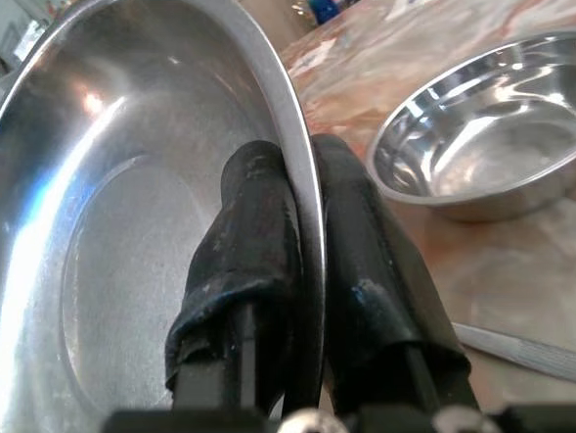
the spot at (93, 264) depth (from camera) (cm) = 17
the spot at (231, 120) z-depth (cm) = 12
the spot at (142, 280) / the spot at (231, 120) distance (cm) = 7
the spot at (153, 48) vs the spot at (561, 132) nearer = spot at (153, 48)
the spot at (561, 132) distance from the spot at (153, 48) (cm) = 20
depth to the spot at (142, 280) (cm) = 14
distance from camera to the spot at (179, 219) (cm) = 13
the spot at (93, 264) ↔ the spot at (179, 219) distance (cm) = 6
